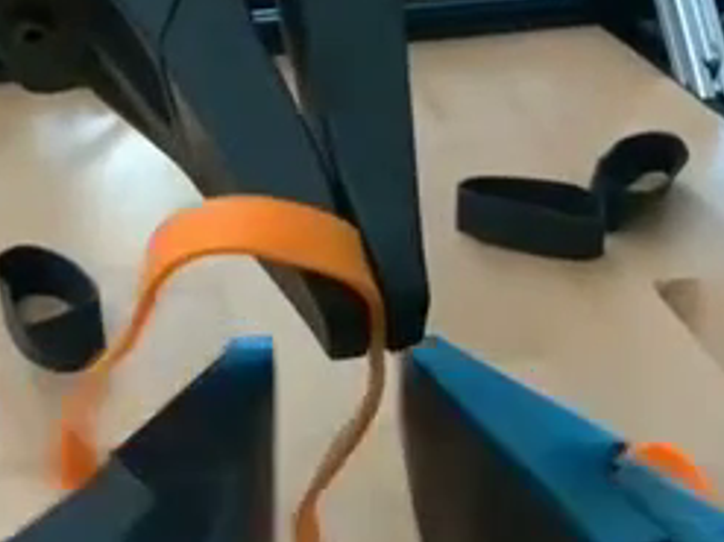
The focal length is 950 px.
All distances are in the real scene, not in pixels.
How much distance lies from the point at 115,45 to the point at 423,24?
0.422m

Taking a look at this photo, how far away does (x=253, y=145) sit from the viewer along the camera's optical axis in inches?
3.81

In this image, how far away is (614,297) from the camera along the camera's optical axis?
325 mm

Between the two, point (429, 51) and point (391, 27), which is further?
point (429, 51)

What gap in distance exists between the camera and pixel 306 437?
0.880ft

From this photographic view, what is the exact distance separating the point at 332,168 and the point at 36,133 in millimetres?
376

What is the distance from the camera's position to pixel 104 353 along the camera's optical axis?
0.967 ft

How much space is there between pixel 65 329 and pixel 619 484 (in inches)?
9.45

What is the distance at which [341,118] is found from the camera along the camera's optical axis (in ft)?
0.318

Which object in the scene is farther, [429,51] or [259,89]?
[429,51]

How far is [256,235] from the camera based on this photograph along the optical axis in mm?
92

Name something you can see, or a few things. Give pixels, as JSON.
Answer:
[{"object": "orange rubber band", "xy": [247, 244]}]

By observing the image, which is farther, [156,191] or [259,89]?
[156,191]

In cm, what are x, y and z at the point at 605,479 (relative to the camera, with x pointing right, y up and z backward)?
(1.8, -1.5, -7.4)

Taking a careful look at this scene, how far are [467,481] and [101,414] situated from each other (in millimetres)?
208

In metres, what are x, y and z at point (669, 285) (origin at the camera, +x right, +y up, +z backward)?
(0.102, -0.004, -0.331)

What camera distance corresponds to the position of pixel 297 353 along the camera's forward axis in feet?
0.984

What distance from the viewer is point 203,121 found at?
97mm
